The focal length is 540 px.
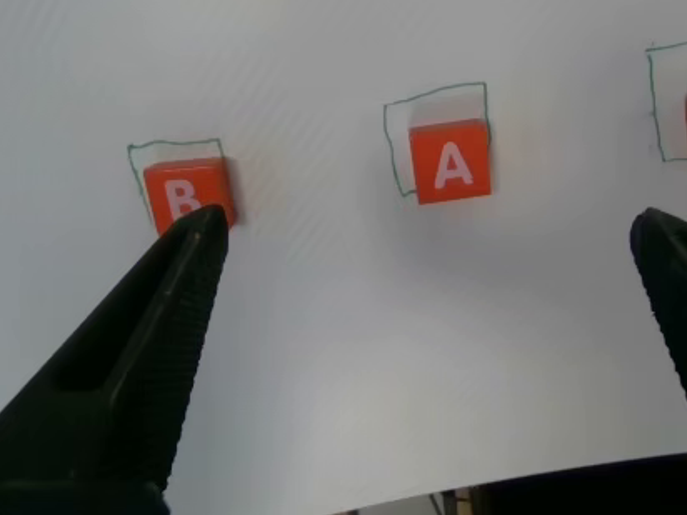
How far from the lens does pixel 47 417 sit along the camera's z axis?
0.075 meters

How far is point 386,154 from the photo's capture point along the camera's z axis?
224mm

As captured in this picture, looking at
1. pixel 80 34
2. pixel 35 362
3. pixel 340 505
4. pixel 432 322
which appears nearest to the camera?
pixel 80 34

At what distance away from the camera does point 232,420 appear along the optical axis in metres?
0.282

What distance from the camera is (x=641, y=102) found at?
0.207 meters

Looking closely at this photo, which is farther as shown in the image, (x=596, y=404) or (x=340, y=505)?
(x=340, y=505)

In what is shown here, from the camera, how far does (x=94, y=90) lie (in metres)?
0.225

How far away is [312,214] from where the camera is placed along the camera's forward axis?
23.7 centimetres

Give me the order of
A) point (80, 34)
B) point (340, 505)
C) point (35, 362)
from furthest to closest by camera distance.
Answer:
1. point (340, 505)
2. point (35, 362)
3. point (80, 34)

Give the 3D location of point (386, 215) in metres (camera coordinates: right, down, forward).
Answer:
(0.019, -0.018, 0.234)

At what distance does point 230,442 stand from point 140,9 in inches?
8.18

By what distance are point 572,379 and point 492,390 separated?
0.039 m

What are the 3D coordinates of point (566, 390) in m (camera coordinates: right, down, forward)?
(0.111, 0.066, 0.260)

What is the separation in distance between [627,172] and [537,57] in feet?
0.206

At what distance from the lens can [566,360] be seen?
254 millimetres

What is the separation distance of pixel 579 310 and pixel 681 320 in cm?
15.5

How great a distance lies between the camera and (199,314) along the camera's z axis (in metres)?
0.110

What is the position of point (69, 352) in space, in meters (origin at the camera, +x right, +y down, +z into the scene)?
(-0.042, 0.014, 0.085)

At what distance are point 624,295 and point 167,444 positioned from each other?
0.709 ft

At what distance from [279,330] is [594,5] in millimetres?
192

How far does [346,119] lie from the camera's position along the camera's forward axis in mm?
220

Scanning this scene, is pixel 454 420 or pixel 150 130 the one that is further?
pixel 454 420
